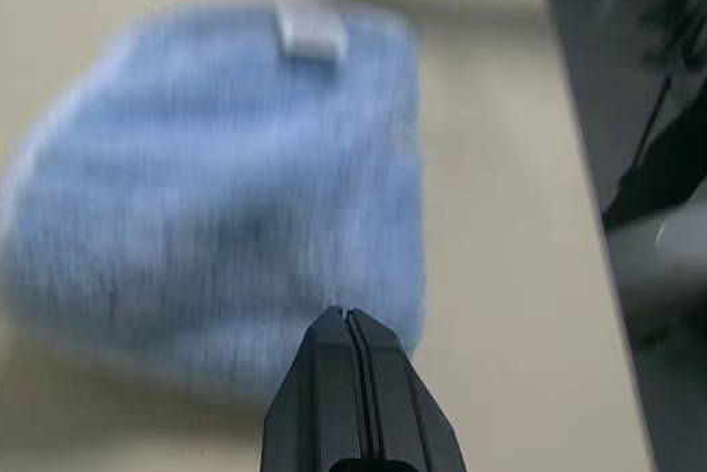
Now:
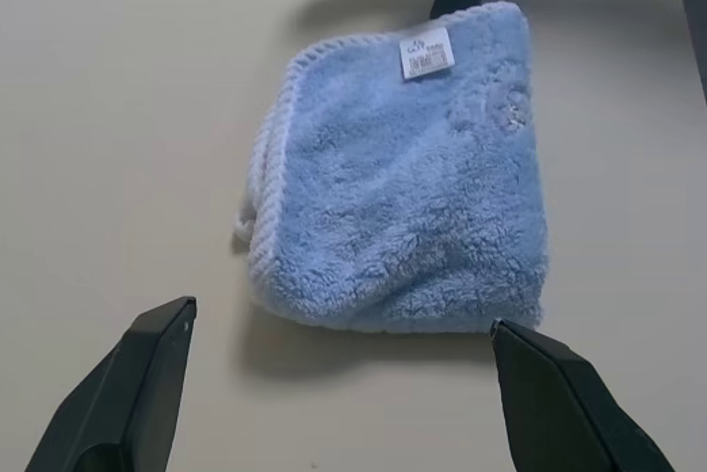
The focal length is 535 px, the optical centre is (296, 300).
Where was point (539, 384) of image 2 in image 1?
on the gripper
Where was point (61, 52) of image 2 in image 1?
out of view
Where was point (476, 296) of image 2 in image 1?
hidden
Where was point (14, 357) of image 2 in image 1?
out of view
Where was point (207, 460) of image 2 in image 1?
out of view
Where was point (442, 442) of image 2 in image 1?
out of view
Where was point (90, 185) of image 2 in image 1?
out of view
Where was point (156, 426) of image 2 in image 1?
on the gripper
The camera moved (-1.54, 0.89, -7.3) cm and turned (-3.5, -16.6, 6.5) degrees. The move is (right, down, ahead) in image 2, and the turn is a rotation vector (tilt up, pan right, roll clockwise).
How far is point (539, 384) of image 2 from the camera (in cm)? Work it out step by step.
Match in image 1: it moves with the camera, so can't triangulate
Estimated depth ≈ 10.1 cm
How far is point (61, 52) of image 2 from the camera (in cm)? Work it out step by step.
Match in image 1: out of view, so can't triangulate
Estimated depth ≈ 37.9 cm
